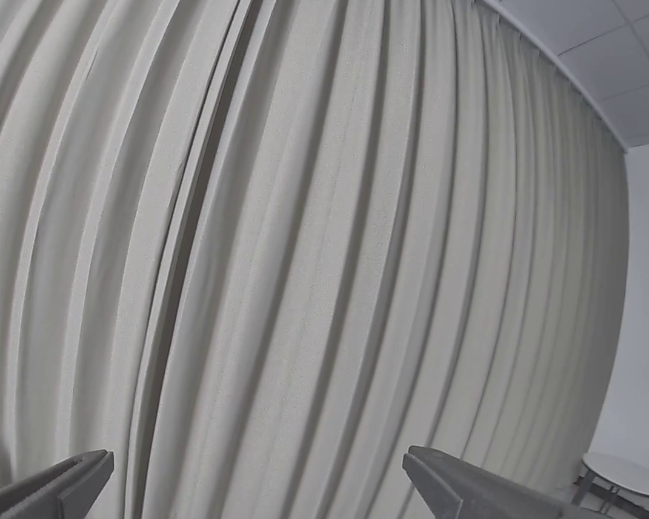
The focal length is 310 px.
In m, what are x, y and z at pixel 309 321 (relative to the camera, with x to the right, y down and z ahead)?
(-0.046, 0.199, 1.002)

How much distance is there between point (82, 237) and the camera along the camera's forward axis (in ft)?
2.518

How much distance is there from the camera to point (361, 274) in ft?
3.530

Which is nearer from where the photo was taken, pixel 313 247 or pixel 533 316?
pixel 313 247

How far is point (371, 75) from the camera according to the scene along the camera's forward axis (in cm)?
111.1

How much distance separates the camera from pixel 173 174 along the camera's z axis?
0.840 m

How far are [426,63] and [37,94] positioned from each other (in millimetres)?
1482

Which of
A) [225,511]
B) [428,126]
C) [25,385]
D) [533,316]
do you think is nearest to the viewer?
[25,385]

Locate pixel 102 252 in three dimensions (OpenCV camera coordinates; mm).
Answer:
(-624, -34, 752)

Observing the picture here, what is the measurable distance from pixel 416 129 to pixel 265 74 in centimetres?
60.9

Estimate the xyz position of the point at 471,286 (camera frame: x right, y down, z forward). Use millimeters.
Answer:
(612, 101, 1283)

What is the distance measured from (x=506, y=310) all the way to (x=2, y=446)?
2.144 m

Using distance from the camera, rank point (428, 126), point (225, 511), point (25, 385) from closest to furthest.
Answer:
point (25, 385), point (225, 511), point (428, 126)

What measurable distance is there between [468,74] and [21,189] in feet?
6.051

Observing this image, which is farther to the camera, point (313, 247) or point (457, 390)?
point (457, 390)

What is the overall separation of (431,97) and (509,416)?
1.508 metres

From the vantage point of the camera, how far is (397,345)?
3.696 feet

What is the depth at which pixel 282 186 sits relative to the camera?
98.4cm

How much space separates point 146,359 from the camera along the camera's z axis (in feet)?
2.514

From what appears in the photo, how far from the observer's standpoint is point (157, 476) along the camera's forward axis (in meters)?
0.767

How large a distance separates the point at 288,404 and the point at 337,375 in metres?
0.192

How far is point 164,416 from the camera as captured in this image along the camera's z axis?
78.9cm

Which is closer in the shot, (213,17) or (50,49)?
(50,49)
